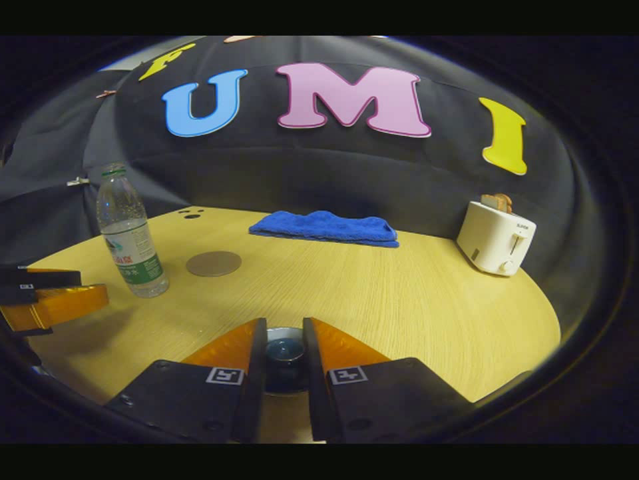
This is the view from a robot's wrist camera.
1. What is the distance between the camera and point <173, 254>?
36.7 centimetres
2. What is the distance between the camera and point <304, 279>?
33.8 centimetres
3. What is the distance between the camera and point <429, 348>?
19.9 centimetres
